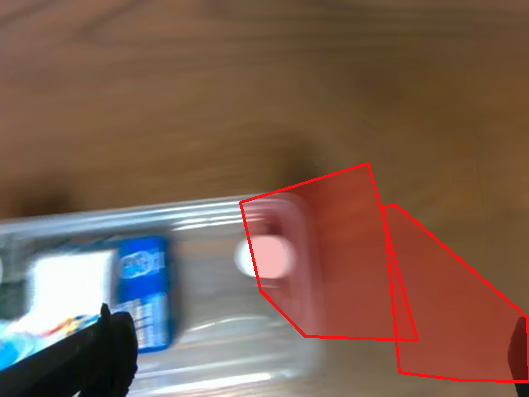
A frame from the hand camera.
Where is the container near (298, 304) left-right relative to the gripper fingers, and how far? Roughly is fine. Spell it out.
Left: twenty-five millimetres
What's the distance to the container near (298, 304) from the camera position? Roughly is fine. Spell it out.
Three hundred sixty-seven millimetres
